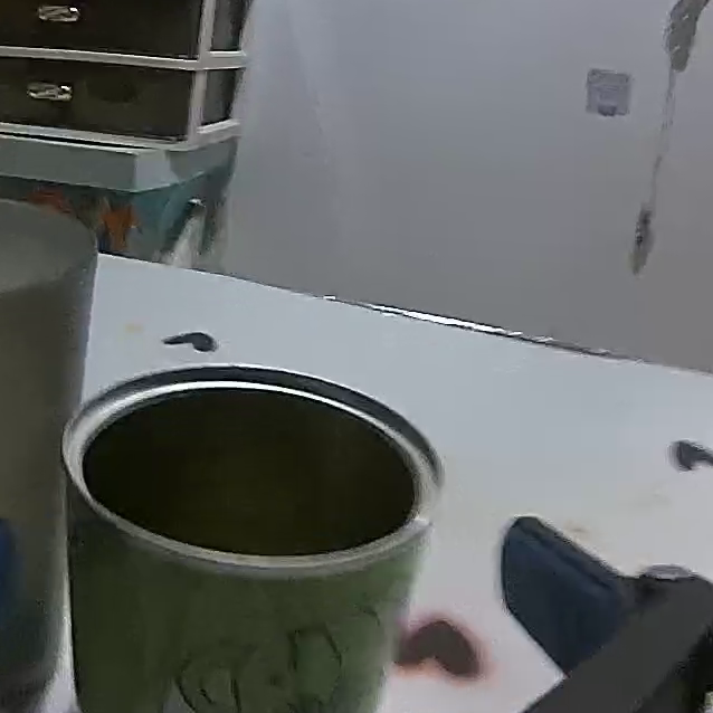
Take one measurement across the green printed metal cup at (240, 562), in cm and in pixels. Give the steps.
True size ≈ 6.4 cm
Opposite edges: (68, 562), (417, 562)
Size in pixels = 417 - 68 = 349 px
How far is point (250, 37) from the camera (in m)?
1.032
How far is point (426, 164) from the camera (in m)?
1.027
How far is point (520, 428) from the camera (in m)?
0.355
